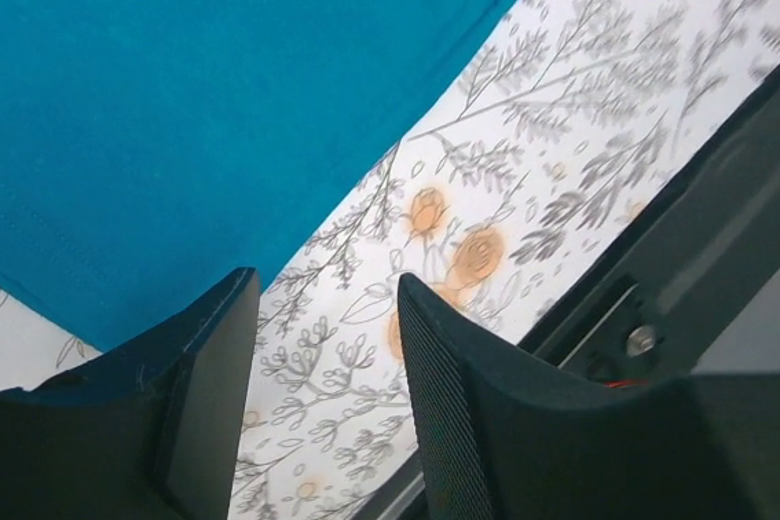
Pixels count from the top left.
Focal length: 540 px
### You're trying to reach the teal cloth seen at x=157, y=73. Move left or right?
left

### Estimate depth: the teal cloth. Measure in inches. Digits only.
6.9

